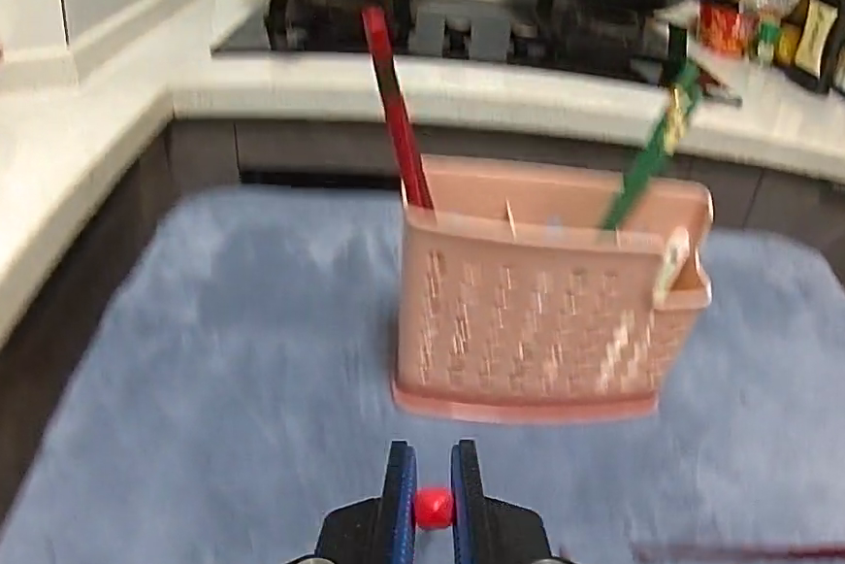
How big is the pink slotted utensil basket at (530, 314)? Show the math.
True span: about 16.4 cm
Edge pixels: (548, 421), (561, 167)
Span in pixels = sqrt((561 - 548)^2 + (421 - 167)^2) = 254 px
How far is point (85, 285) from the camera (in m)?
0.499
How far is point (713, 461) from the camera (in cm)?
36.5
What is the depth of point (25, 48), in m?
0.587
